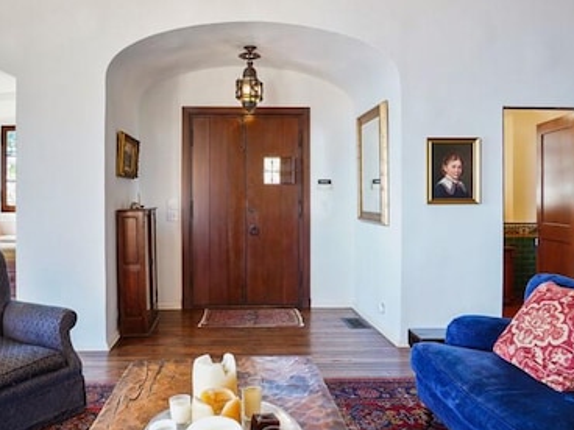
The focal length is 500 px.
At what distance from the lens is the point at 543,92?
4301mm

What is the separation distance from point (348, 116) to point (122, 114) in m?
2.45

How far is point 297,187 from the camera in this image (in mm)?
5621

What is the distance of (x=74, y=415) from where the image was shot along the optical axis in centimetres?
267

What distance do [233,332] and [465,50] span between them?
3.12 meters

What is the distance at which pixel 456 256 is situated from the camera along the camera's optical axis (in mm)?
4255

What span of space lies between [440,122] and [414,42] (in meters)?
0.68

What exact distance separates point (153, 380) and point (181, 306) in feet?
11.4

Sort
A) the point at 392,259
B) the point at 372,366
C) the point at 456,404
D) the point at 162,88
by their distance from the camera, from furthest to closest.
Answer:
the point at 162,88, the point at 392,259, the point at 372,366, the point at 456,404

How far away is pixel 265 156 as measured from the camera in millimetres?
5570

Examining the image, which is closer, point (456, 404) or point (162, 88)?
point (456, 404)

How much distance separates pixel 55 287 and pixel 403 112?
10.3 feet

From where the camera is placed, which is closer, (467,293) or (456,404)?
(456,404)

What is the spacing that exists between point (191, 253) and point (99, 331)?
172cm

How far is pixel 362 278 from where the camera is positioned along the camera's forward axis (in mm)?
5275

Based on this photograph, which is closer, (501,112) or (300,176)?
(501,112)

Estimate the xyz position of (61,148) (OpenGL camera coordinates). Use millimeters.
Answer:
(-1798, 528, -3870)

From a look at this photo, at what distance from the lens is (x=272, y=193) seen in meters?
5.58

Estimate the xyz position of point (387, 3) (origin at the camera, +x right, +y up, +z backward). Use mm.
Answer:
(808, 1726, -4189)

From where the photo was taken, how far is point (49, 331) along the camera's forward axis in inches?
101

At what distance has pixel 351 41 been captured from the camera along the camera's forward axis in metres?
4.22

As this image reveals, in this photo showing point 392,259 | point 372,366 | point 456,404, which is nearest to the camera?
point 456,404

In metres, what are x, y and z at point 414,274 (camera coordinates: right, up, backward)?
(1.02, -0.49, -4.20)
